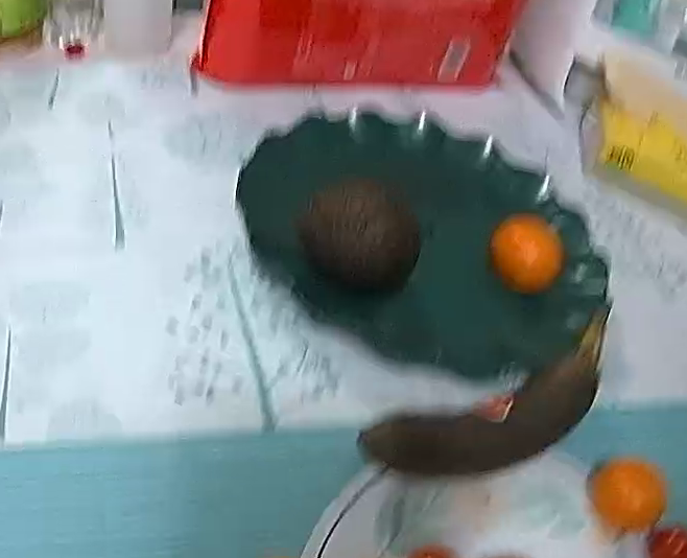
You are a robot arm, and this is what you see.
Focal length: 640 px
closer: the spot at x=564, y=304 or the spot at x=100, y=122:
The spot at x=564, y=304
closer: the spot at x=496, y=416 or the spot at x=65, y=172:
The spot at x=496, y=416
closer: the spot at x=62, y=186 or the spot at x=596, y=352:
The spot at x=596, y=352
the spot at x=173, y=185 distance to camera:
41 cm
the spot at x=596, y=352 distance from the spot at x=65, y=172:
34 cm
